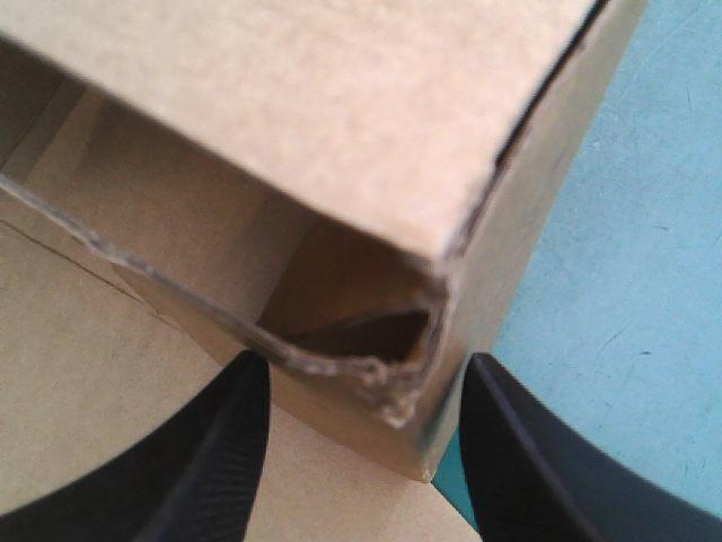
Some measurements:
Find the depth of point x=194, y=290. ~27.2 cm
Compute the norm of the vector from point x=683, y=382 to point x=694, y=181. ~8.8 cm
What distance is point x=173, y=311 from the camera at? ~27.0 cm
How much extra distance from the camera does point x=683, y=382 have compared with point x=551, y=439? ~14.6 cm
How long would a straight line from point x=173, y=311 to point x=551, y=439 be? ~22.0 cm
